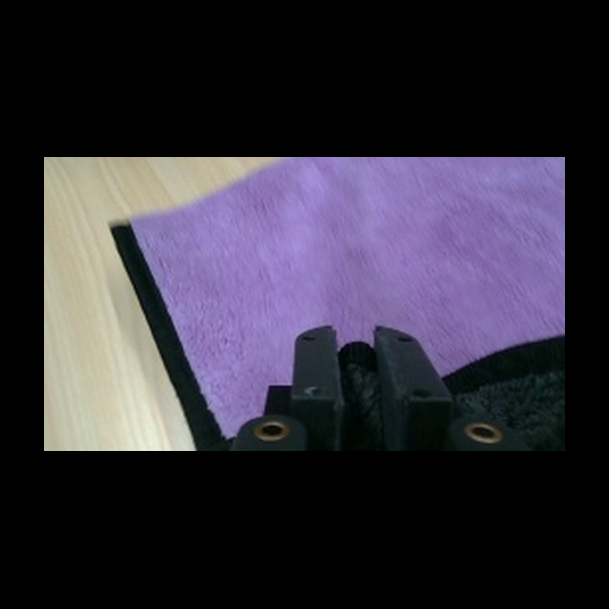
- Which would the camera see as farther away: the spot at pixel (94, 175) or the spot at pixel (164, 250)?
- That's the spot at pixel (94, 175).
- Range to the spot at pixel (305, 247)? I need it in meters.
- It's 0.189 metres away.
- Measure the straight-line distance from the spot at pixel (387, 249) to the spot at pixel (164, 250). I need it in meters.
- Estimated: 0.101 metres.
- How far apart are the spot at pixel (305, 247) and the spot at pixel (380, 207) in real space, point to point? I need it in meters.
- Around 0.038 metres.
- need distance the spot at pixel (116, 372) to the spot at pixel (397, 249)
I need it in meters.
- 0.125 metres or so.
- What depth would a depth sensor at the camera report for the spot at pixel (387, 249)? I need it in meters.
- Depth: 0.180 metres.
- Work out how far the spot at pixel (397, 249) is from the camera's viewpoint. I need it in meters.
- Roughly 0.179 metres.
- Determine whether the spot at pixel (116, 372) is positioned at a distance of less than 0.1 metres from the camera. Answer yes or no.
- no
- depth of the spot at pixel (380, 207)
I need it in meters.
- It's about 0.194 metres away.
